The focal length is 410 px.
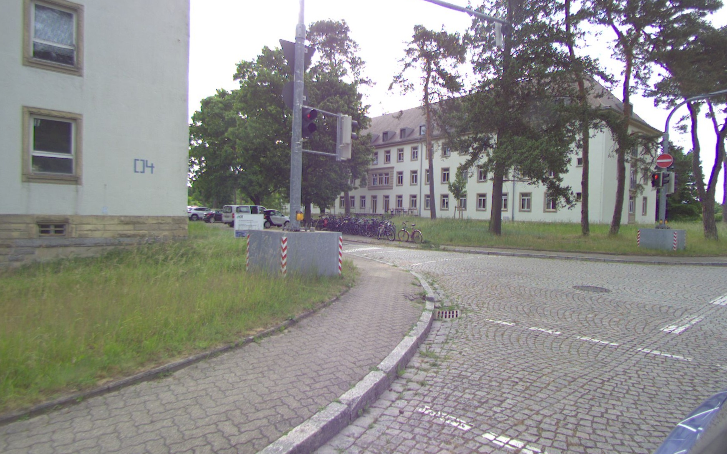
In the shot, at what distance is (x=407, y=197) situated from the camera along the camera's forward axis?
6215 cm

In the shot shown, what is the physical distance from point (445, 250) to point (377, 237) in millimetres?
6852

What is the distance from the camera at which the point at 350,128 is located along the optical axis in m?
9.02

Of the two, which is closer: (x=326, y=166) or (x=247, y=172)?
(x=326, y=166)

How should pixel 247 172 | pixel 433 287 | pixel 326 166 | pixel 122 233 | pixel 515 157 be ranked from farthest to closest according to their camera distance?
pixel 247 172 → pixel 326 166 → pixel 515 157 → pixel 122 233 → pixel 433 287

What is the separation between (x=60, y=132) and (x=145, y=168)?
4.09 metres

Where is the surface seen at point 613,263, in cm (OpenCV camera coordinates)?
(816, 116, 1367)

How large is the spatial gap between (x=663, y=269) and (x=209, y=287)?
12.8m

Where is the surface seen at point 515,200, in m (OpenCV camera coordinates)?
(18.00, -3.00, 49.17)

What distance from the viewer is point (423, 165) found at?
196 feet

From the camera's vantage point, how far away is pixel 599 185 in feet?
137

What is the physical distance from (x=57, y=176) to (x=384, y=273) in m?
11.3

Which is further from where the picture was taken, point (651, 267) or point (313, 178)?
point (313, 178)

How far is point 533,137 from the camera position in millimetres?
19577

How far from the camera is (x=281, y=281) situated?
6489 millimetres

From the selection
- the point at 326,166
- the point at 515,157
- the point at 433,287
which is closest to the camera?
the point at 433,287

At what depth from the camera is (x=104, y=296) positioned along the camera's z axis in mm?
5656

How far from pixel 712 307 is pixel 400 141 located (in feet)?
187

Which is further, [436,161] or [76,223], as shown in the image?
[436,161]

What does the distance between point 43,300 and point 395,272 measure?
7.05 m

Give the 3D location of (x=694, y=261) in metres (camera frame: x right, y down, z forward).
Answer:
(12.10, 1.22, 15.32)

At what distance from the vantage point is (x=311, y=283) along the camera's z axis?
7.38 metres

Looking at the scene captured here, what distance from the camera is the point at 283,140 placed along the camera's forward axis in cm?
2709
